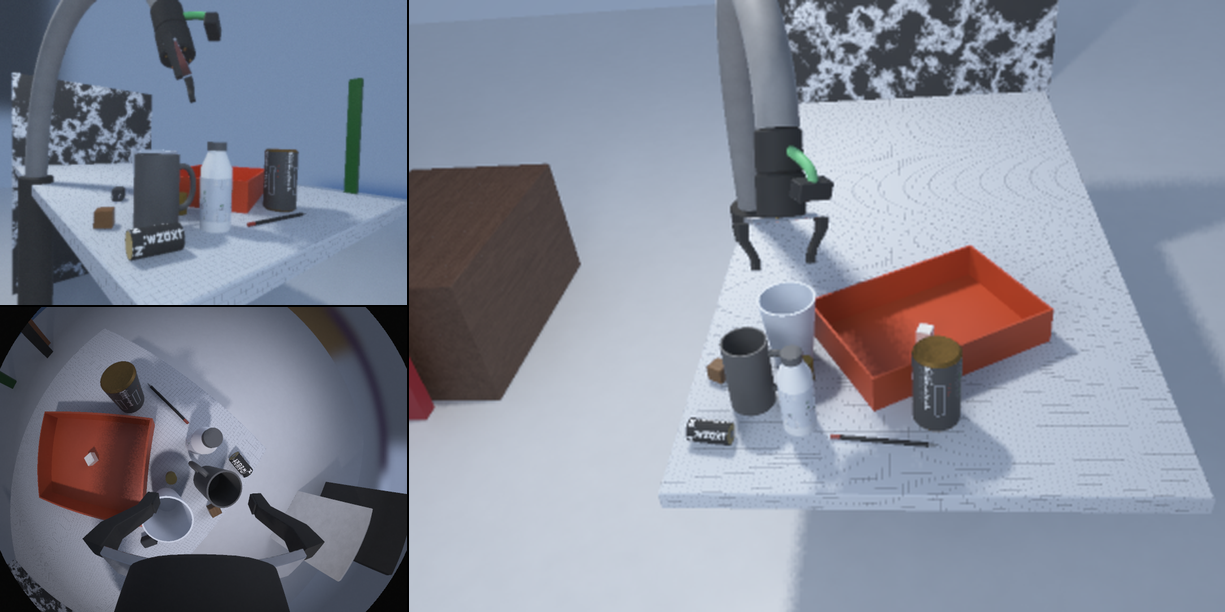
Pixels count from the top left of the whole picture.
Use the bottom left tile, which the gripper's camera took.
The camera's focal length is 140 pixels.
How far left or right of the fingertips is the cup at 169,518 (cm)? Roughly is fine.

That's 8 centimeters to the left.

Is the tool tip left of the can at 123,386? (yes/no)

no

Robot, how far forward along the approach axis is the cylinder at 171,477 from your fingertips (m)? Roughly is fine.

I'd say 0.16 meters.

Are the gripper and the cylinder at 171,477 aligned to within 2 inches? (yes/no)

no

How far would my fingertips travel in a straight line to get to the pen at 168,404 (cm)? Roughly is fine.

About 26 centimeters.

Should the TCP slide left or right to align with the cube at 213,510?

That's right.

